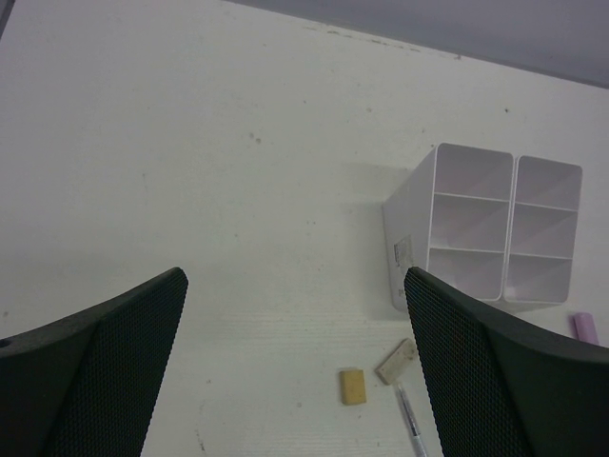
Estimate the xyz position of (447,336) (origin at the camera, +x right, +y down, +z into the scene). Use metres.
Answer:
(0.039, 0.030, 0.106)

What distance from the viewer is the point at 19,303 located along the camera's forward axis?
337mm

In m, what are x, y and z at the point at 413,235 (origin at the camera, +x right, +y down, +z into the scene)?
(0.111, 0.005, 0.399)

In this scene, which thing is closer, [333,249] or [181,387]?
[181,387]

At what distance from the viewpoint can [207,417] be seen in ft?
1.125

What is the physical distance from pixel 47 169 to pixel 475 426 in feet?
1.478

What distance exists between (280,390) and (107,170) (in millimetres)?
299

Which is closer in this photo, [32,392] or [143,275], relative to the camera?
[32,392]

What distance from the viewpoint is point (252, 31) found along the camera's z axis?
1.768ft

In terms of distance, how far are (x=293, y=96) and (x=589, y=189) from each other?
1.672ft

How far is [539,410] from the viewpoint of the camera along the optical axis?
6.7 centimetres

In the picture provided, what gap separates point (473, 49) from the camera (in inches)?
26.84

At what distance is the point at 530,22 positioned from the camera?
2.084 feet

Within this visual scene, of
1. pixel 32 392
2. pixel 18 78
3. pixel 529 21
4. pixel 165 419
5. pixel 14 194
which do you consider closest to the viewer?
pixel 32 392

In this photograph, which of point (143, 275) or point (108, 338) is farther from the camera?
point (143, 275)

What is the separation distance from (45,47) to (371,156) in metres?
0.426

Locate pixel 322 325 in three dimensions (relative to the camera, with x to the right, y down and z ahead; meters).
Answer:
(0.013, 0.102, 0.404)

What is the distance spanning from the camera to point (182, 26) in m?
0.508

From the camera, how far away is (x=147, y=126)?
438 millimetres

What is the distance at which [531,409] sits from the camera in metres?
0.069

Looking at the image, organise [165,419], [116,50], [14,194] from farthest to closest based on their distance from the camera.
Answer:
[116,50]
[14,194]
[165,419]

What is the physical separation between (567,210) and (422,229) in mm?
178

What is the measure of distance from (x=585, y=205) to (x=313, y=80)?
47.7 centimetres
